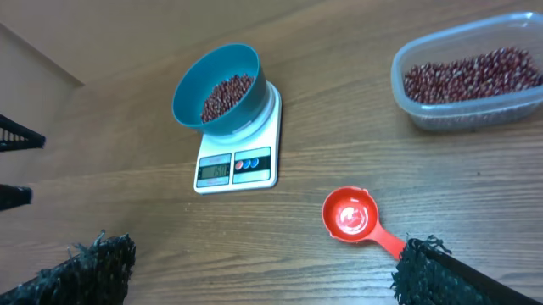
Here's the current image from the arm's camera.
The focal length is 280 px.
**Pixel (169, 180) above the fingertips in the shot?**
Yes.

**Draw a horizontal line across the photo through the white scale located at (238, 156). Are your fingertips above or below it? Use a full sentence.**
In the photo, the fingertips are below the white scale located at (238, 156).

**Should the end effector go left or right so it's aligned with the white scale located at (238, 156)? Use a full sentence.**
To line up with the white scale, the gripper must shift left.

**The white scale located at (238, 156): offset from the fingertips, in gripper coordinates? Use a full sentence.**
In the end effector's frame, the offset from the fingertips to the white scale located at (238, 156) is 52 mm to the left, 124 mm down and 337 mm forward.

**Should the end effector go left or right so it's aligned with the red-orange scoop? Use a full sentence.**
To line up with the red-orange scoop, the gripper must shift right.

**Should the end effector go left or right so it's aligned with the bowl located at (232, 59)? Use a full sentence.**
To line up with the bowl located at (232, 59), the gripper must shift left.

